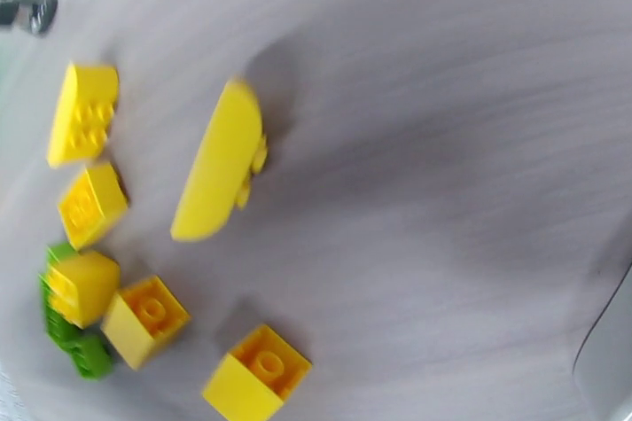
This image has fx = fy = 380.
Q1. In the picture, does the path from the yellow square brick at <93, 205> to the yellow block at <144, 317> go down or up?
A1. down

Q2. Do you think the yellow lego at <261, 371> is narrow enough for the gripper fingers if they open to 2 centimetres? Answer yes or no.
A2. no

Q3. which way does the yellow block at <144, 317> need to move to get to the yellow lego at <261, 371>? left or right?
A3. right

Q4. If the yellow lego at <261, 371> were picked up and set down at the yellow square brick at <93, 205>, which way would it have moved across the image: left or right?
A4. left

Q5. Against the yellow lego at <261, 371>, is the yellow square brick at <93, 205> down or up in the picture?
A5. up

